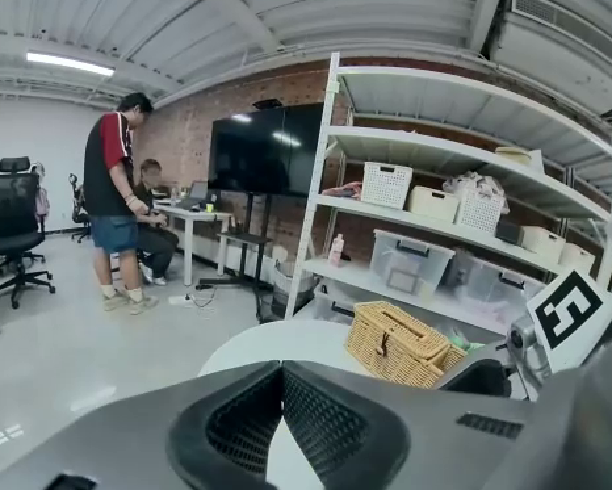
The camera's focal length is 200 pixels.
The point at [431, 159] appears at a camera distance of 3.8 feet.
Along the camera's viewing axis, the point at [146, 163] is 4.7 feet out.
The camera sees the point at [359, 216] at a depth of 5.8 feet.
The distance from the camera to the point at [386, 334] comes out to 1.1 feet.
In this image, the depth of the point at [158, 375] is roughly 2.6 feet.
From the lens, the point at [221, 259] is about 7.4 feet away.
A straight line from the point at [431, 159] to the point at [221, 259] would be 7.4 feet long.
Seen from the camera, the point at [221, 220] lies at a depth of 7.3 feet.
